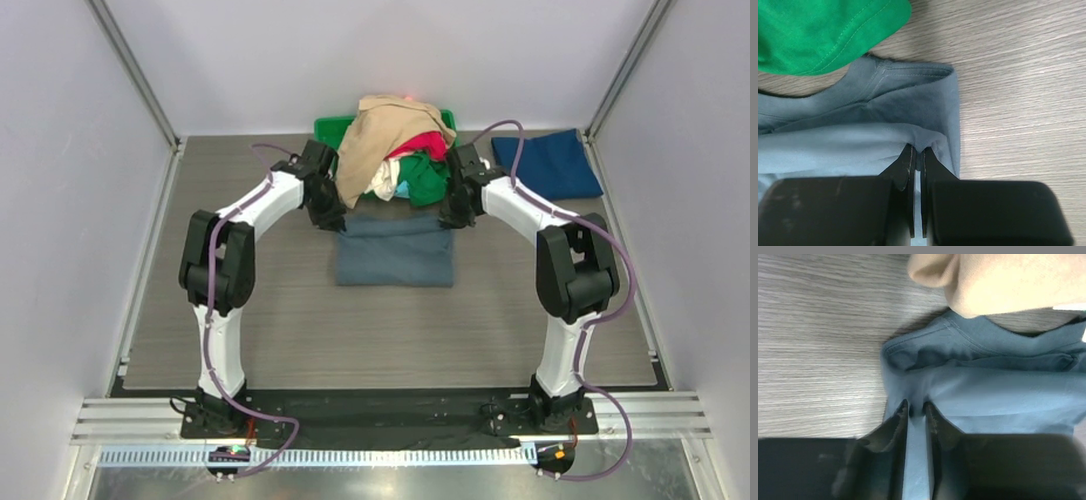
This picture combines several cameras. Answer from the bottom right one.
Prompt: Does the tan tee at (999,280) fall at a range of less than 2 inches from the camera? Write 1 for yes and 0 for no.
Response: 0

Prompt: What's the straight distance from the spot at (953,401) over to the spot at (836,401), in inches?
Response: About 4.0 inches apart.

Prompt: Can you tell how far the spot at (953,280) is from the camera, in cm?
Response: 8.7 centimetres or so.

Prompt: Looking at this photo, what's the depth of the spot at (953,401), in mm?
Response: Somewhere near 167 millimetres.

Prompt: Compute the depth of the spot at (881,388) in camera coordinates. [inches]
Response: Its depth is about 7.2 inches.

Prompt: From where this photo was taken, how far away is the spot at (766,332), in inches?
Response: I'd say 5.2 inches.

